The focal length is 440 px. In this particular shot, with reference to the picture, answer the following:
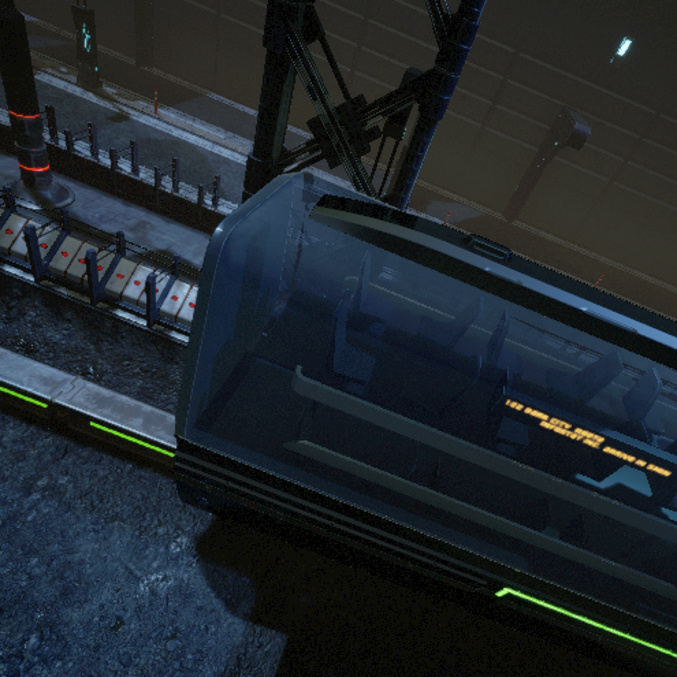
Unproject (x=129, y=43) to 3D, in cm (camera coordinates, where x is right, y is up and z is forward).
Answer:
(-930, 1331, 2061)

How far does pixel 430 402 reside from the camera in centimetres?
485

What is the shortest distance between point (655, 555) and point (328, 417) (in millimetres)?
5810

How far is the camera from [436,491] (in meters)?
5.67

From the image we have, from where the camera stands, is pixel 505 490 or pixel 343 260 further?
pixel 343 260

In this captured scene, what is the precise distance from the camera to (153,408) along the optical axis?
847cm

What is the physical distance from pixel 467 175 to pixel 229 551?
1802cm

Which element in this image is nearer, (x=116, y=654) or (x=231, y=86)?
(x=116, y=654)

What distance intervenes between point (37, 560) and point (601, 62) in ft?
71.4

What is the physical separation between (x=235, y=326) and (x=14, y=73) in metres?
8.48

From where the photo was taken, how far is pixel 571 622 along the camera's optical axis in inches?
227

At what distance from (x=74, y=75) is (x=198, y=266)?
12285 mm

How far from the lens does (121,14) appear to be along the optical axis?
20.0 metres

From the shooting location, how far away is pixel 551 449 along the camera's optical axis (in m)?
5.48

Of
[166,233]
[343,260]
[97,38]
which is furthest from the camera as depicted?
[97,38]

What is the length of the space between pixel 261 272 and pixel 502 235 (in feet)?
49.4

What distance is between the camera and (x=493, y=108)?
17721 mm

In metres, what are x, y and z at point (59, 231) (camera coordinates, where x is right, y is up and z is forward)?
(-5.75, 2.23, 9.69)

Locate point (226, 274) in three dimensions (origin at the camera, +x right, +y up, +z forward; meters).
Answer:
(-1.11, 0.65, 4.55)

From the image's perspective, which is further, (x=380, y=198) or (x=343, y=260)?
(x=343, y=260)

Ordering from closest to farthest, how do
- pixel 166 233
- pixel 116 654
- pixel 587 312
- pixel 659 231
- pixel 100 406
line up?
1. pixel 587 312
2. pixel 116 654
3. pixel 100 406
4. pixel 166 233
5. pixel 659 231

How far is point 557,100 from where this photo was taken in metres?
16.7

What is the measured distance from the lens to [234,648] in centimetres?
671
